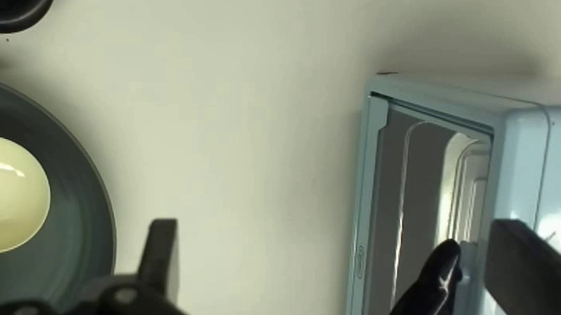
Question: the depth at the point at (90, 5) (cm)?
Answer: 39.7 cm.

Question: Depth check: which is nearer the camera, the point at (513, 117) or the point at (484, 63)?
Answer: The point at (513, 117).

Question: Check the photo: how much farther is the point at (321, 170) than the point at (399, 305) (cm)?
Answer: 17.1 cm.

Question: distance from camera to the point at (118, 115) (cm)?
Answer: 41.8 cm.

